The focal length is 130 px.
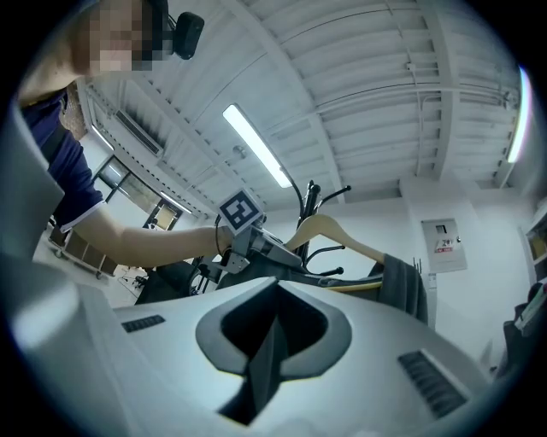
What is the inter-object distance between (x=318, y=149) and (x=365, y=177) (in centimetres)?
79.0

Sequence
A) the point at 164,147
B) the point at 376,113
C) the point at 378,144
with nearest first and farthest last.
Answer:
the point at 376,113
the point at 378,144
the point at 164,147

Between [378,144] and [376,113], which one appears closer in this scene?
[376,113]

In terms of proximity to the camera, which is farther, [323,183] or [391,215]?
[323,183]

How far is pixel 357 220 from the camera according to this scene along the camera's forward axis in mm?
1592

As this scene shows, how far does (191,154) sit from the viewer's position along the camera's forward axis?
7.032ft

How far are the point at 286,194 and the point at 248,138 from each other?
4.499 ft

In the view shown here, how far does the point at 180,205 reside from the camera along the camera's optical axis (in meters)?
3.581

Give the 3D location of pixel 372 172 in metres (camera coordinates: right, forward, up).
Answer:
(1.341, 1.460, 0.602)

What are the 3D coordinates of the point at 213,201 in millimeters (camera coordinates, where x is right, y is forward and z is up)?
(-1806, 3568, 464)

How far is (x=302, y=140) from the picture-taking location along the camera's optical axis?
142.8 cm

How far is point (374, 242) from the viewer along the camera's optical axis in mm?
1305

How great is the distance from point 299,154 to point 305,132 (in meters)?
0.312

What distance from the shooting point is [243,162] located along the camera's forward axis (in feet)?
6.641

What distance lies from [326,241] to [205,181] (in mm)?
2874

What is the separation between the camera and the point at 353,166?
1504mm

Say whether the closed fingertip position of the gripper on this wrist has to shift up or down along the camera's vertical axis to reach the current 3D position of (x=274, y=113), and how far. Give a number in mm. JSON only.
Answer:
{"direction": "up", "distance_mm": 1226}

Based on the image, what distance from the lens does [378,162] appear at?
1.311 metres

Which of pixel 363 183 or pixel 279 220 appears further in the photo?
pixel 279 220

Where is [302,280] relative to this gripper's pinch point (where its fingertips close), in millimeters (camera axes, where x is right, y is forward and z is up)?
(62, 124, -71)

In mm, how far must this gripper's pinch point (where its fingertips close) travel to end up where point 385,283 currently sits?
223

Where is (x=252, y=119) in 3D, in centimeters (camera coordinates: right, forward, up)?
(-26.8, 134.3, 120.2)

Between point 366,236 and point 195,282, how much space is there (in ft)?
11.597

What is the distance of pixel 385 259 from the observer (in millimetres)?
196

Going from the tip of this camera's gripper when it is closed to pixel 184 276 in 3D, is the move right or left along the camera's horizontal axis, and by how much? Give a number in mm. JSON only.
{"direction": "left", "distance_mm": 496}

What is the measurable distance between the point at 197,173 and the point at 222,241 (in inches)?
121.88

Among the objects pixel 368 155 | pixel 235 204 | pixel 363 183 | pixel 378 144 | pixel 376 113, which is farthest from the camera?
pixel 363 183
